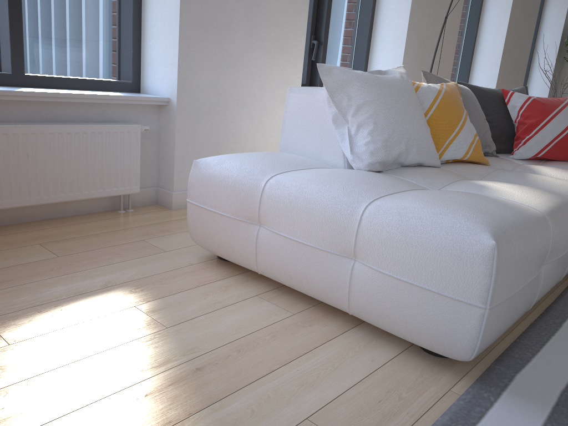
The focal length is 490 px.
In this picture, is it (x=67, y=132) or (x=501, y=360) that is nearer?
(x=501, y=360)

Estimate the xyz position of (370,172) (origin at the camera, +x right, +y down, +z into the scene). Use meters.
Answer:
(0.32, -0.15, 1.84)

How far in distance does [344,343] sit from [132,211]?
1.56m

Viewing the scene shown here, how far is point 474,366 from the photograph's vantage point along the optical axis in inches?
55.9

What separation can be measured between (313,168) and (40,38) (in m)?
1.59

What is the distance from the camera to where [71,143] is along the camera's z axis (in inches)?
89.0

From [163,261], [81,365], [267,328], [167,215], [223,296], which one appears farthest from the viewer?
[167,215]

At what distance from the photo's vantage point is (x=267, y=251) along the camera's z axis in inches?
68.8

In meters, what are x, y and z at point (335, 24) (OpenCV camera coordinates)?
(0.43, -1.58, 4.12)

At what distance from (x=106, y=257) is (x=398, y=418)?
130 cm

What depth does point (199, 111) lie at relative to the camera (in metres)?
2.71

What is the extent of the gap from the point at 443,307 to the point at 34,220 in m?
1.90

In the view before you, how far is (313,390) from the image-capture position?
4.05ft

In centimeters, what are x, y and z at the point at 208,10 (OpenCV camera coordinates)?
(-40, -107, 260)

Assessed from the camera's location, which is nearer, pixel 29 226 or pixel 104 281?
pixel 104 281

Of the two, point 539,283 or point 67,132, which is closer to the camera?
point 539,283

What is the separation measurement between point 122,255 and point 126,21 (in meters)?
1.42

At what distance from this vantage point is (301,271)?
5.42 ft

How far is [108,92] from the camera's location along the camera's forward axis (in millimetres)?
2515

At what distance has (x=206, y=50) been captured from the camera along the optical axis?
264 cm

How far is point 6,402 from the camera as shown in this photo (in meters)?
1.09

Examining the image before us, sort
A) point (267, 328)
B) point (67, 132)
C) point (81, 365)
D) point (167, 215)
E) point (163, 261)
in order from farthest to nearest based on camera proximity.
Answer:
point (167, 215)
point (67, 132)
point (163, 261)
point (267, 328)
point (81, 365)

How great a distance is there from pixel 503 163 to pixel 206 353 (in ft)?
6.31
